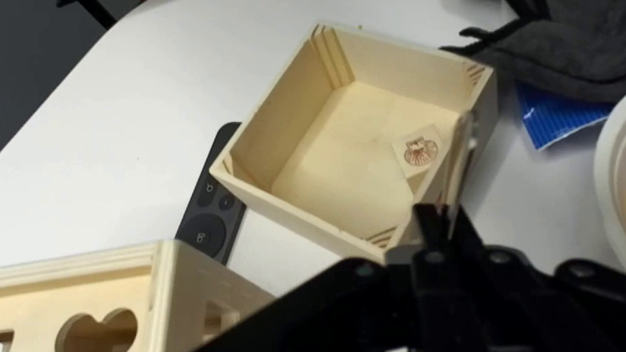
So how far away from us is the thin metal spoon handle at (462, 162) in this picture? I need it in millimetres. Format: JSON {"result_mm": 158}
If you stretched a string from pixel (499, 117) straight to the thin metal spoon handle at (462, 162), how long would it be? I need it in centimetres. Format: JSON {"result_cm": 18.8}
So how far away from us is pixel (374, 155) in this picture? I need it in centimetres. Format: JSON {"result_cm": 34.5}
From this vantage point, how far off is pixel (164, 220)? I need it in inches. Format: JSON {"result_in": 15.2}
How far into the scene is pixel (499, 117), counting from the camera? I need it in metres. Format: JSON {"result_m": 0.326}
